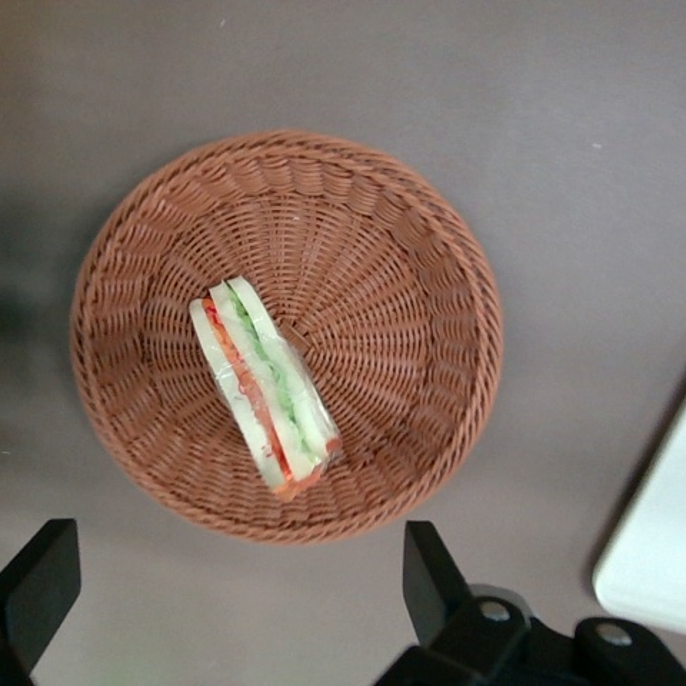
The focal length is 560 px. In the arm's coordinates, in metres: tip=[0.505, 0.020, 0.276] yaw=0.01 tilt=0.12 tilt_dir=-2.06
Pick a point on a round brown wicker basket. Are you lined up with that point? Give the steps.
Round brown wicker basket: pixel (426, 273)
Spot straight below the gripper: (284, 344)
Gap right in the image ≈ 0.097 m
Gap up in the image ≈ 0.040 m
Image right, in the arm's axes = (cos(yaw), sin(yaw)) = (cos(0.01), sin(0.01)) = (1.000, 0.010)
Image up, in the arm's axes = (-sin(yaw), cos(yaw)) = (-0.010, 1.000)
Move = gap right × image right + gap up × image up = 0.097 × (1.000, 0.010) + 0.040 × (-0.010, 1.000) = (0.097, 0.041) m
Goal = tip + move = (0.505, 0.020) + (0.097, 0.041) = (0.602, 0.061) m
Distance to move = √(0.097² + 0.041²) = 0.105 m
Lined up (within 0.02 m)? 0.105 ≥ 0.02, so no
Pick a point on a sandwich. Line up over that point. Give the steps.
Sandwich: pixel (262, 379)
Spot straight below the gripper: (284, 344)
Gap right in the image ≈ -0.013 m
Gap up in the image ≈ -0.017 m
Image right, in the arm's axes = (cos(yaw), sin(yaw)) = (cos(0.01), sin(0.01)) = (1.000, 0.010)
Image up, in the arm's axes = (-sin(yaw), cos(yaw)) = (-0.010, 1.000)
Move = gap right × image right + gap up × image up = -0.013 × (1.000, 0.010) + (-0.017) × (-0.010, 1.000) = (-0.013, -0.017) m
Goal = tip + move = (0.505, 0.020) + (-0.013, -0.017) = (0.492, 0.003) m
Distance to move = √((-0.013)² + (-0.017)²) = 0.021 m
Lined up before moving (within 0.02 m)? 0.021 ≥ 0.02, so no
